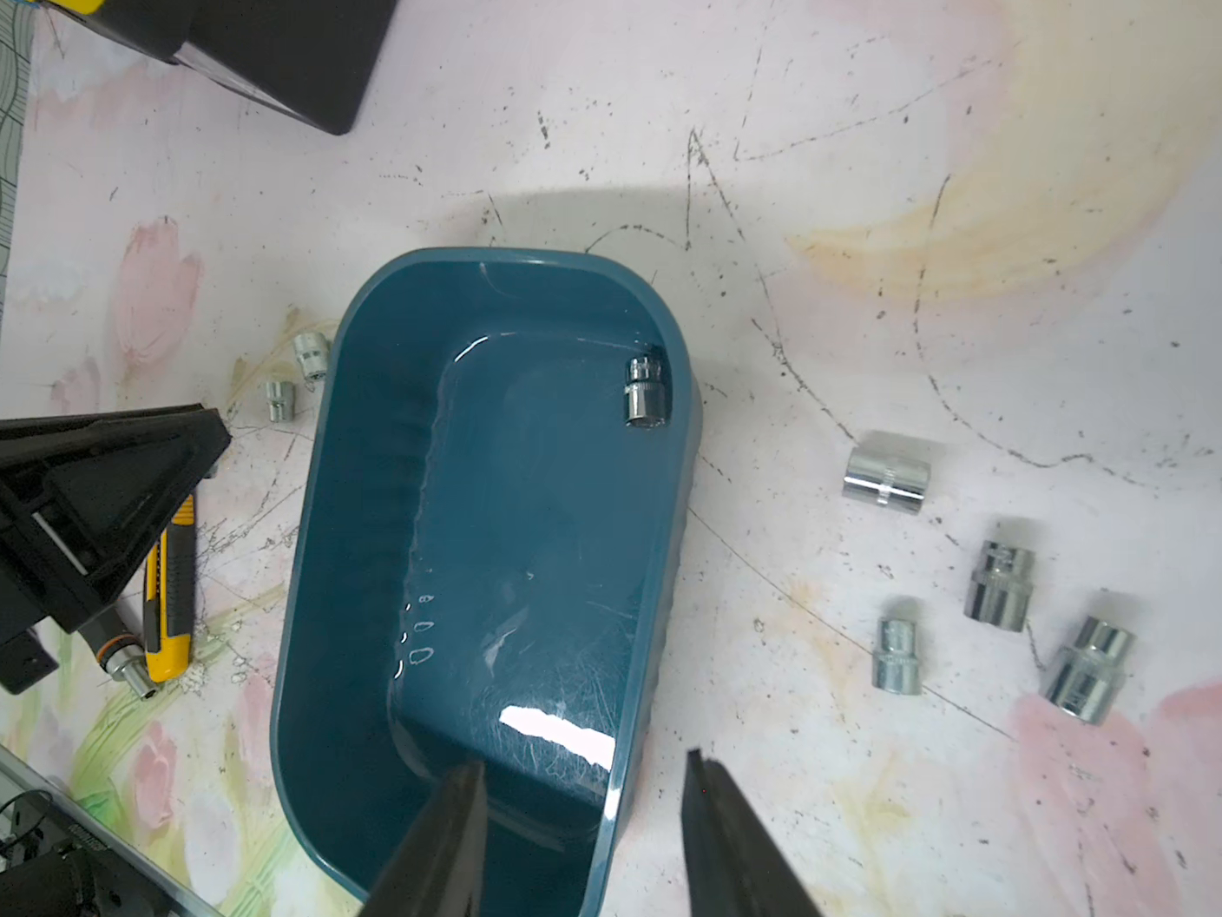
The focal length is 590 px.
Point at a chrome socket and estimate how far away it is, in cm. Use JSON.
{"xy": [1085, 673], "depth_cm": 18.0}
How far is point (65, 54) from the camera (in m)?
0.521
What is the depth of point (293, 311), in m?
0.371
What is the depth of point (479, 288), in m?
0.259
